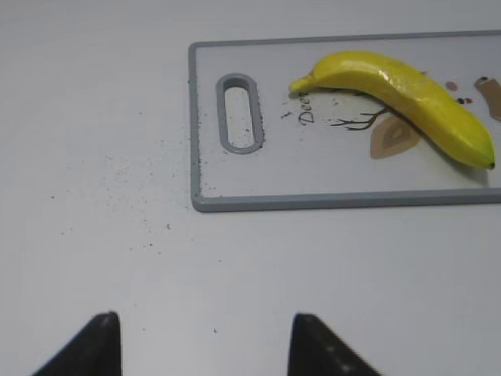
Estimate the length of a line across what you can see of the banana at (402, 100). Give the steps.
Actual size: about 16.3 cm
Edge pixels: (316, 64), (489, 136)
Size in pixels = sqrt((489 - 316)^2 + (136 - 64)^2) = 187 px
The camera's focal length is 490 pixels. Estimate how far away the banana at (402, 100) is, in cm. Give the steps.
Distance = focal length * actual size / size in pixels = 490 * 16.3 / 187 = 42.7 cm
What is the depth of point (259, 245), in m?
0.388
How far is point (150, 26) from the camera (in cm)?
57.6
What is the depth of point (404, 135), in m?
0.440
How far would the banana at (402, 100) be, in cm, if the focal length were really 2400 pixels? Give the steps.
Distance = focal length * actual size / size in pixels = 2400 * 16.3 / 187 = 209.2 cm
